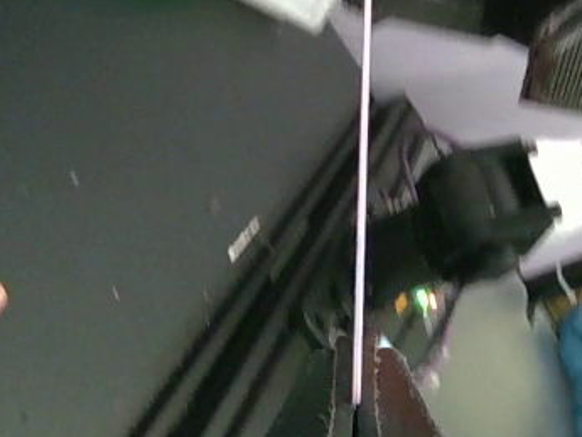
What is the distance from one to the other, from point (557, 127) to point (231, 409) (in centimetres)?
52.4

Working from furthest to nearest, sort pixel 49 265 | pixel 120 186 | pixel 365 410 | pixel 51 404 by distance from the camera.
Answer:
pixel 120 186 > pixel 49 265 > pixel 51 404 > pixel 365 410

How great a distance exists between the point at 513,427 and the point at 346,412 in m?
0.61

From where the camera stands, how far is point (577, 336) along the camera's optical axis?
80.0 centimetres

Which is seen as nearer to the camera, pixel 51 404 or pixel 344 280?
pixel 51 404

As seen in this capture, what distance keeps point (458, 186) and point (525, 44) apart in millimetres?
228

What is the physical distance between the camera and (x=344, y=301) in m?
0.46

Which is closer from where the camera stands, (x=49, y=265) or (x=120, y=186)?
(x=49, y=265)

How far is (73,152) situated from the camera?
0.34m

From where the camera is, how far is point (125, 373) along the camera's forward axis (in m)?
0.32

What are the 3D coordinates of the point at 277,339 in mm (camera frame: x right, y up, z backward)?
(-7, -72, -411)

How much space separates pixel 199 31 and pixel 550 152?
261mm

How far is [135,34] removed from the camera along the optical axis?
1.375 feet

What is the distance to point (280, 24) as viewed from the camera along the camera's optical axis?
1.914 feet

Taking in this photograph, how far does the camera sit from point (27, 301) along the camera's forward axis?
0.30 metres

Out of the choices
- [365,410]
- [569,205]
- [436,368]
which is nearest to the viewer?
[365,410]

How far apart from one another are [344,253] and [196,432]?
18.7cm

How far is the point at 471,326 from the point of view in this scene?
640 millimetres

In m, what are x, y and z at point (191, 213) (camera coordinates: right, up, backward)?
(-0.057, 0.004, -0.397)

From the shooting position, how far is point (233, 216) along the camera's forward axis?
42.6cm

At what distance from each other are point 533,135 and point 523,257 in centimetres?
34.7

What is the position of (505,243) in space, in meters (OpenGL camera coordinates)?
(0.135, -0.016, -0.410)
